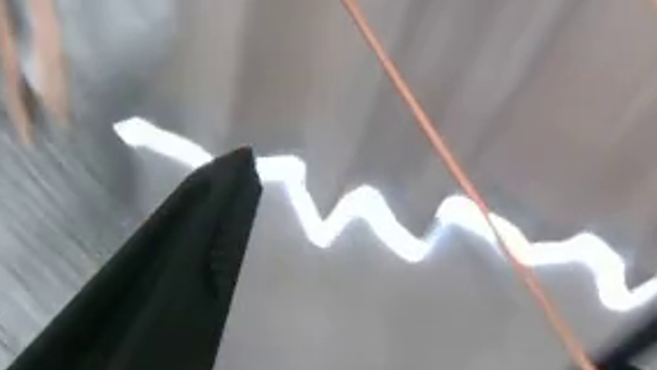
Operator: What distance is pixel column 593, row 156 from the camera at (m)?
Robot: 1.21 metres
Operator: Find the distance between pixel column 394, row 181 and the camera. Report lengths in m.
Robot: 1.38 metres
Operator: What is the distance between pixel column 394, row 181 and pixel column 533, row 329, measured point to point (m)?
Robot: 0.38 metres
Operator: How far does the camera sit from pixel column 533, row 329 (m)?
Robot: 1.36 metres
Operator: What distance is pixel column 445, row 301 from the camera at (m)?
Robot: 1.35 metres
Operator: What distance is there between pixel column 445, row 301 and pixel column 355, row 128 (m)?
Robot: 0.35 metres
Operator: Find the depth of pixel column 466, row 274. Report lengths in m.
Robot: 1.39 metres
